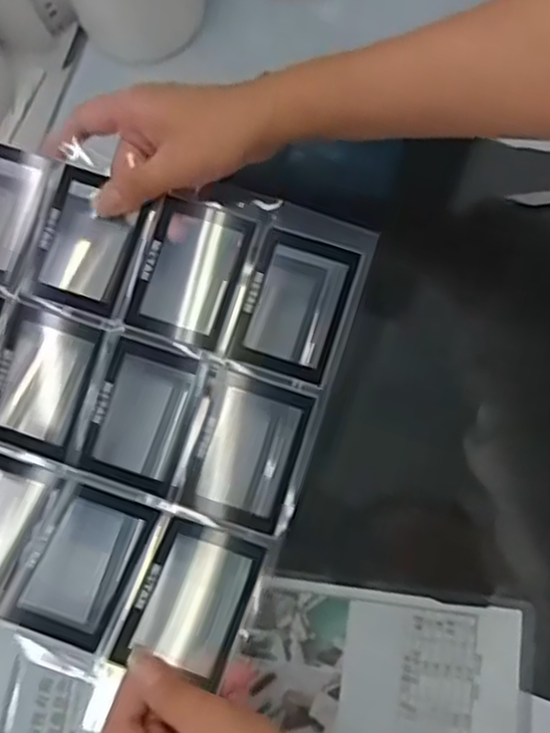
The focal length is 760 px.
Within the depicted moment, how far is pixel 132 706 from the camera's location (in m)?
0.399

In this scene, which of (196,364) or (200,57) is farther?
(200,57)

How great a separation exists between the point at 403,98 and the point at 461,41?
0.142 ft

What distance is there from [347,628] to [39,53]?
0.476 meters

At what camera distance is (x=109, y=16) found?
541 millimetres

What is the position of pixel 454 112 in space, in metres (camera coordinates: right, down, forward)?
(0.099, -0.141, 0.411)

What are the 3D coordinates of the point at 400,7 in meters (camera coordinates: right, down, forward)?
(0.099, -0.283, 0.583)

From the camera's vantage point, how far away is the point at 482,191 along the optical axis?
25.34 inches

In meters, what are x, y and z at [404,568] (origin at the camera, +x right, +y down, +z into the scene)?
(0.149, 0.231, 0.891)

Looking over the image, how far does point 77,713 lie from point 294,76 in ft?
1.302

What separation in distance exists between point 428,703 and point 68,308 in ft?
1.054

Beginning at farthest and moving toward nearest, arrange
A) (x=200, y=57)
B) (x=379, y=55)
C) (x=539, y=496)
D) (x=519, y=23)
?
1. (x=539, y=496)
2. (x=200, y=57)
3. (x=379, y=55)
4. (x=519, y=23)

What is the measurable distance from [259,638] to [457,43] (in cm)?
36.0

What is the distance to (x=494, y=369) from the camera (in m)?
0.720

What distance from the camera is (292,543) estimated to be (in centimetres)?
89.0

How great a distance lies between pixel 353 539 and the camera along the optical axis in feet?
2.969

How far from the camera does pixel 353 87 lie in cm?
41.5

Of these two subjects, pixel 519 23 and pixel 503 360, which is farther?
pixel 503 360

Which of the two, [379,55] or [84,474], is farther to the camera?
[84,474]

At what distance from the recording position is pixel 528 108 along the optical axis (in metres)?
0.395

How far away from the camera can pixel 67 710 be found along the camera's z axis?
1.556 ft

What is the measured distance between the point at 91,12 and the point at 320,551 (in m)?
0.613

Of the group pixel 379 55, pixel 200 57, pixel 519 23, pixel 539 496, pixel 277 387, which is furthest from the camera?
pixel 539 496
